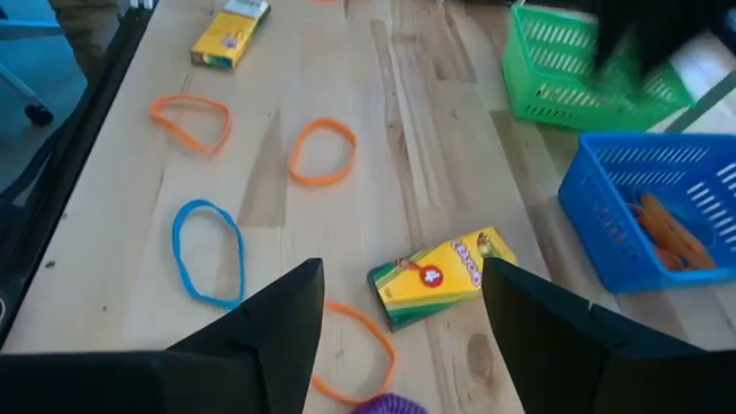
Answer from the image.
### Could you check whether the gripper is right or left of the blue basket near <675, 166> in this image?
left

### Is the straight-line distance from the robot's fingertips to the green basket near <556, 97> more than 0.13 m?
yes

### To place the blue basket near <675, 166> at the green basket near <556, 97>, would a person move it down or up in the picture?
up

